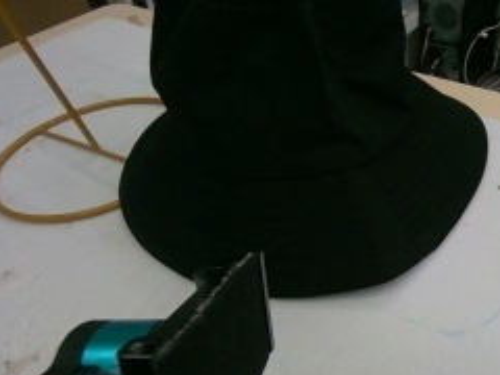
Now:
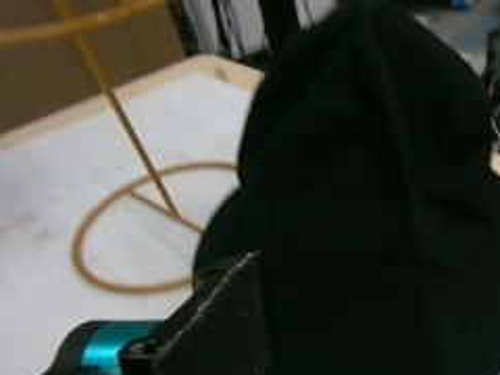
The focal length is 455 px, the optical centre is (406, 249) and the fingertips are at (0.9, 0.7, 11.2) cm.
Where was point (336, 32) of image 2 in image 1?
out of view
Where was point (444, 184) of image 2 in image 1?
[360, 69]
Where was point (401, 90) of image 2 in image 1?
out of view
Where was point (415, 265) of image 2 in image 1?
[337, 143]
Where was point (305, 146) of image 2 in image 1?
[214, 33]
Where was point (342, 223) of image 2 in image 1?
[261, 110]
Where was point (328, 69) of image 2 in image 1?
out of view
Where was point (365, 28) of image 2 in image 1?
out of view
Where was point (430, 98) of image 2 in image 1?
out of view
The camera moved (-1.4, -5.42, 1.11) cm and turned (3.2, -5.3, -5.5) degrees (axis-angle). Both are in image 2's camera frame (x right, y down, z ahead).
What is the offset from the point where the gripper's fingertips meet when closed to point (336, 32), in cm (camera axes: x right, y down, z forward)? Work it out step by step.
Match in image 1: out of view, so can't triangulate
Estimated depth ≈ 22.3 cm
Right of the camera = (x - centre x) · depth / focal length = (336 - 406) · 22.3 / 455 = -3.4 cm
Down from the camera = (y - centre y) · depth / focal length = (32 - 249) · 22.3 / 455 = -10.6 cm
Offset = (right, down, depth) - fingertips = (-3.4, -10.6, 22.3) - (0.9, 0.7, 11.2) = (-4.3, -11.3, 11.1) cm
Between the fingers? no
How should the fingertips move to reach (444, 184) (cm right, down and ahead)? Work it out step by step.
Match in image 1: (360, 69)
Lens distortion: small
Without the rotation = (360, 69) rotated by (-3.2, 5.3, 5.5) degrees = (419, 97)
Disparity in y = 97 - 184 = -87 px
Pixels from centre = 97 - 249 = -152 px
Depth = (focal length · move down - pixels from centre · move ahead) / disparity = (455 · (-5.42) - (-152) · 1.11) / (-87) = (-2466.1 - (-168.72)) / (-87) = -2297.38 / (-87) = 26.4 cm
Right of the camera = (x - centre x) · depth / focal length = (444 - 406) · 26.4 / 455 = 2.2 cm
Down from the camera = (y - centre y) · depth / focal length = (184 - 249) · 26.4 / 455 = -3.8 cm
Offset = (right, down, depth) - fingertips = (2.2, -3.8, 26.4) - (0.9, 0.7, 11.2) = (1.3, -4.5, 15.2) cm
Between the fingers? no
